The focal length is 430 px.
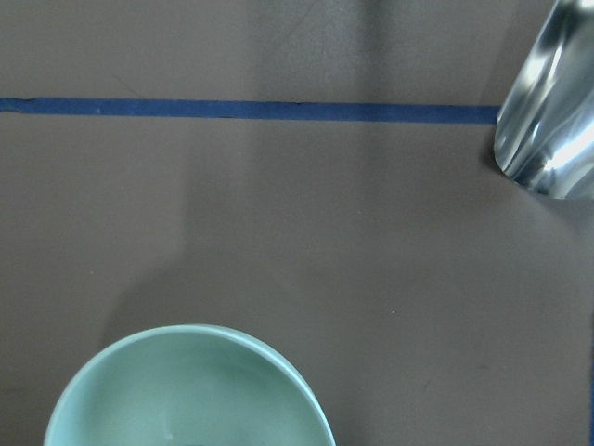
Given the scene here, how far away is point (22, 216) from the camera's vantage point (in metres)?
0.261

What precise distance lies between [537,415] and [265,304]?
16.2 cm

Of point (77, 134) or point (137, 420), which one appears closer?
point (137, 420)

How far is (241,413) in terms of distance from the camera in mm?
237

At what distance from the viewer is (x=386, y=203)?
0.241 meters

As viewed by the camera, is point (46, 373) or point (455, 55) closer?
point (455, 55)

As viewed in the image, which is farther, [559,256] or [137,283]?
[137,283]

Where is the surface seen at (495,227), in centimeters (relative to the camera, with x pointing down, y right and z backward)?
(0.3, 10.8, -23.6)

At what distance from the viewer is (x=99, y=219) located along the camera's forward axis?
25.7 centimetres

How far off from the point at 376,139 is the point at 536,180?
8.7 centimetres

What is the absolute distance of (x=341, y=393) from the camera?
0.803 ft

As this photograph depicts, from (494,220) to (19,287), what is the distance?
0.282 meters

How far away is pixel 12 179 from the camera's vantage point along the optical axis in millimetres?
261

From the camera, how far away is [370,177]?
241mm

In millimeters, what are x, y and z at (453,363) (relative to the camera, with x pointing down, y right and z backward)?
(79, 86, -239)

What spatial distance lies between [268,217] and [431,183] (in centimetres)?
9.3

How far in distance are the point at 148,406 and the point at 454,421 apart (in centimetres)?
16.9

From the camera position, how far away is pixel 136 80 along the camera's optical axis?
0.831 ft

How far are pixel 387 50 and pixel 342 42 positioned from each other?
2.6 centimetres

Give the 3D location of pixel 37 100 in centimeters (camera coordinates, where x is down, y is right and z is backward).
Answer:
(-7.3, -15.8, -25.9)

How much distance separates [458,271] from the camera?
238mm
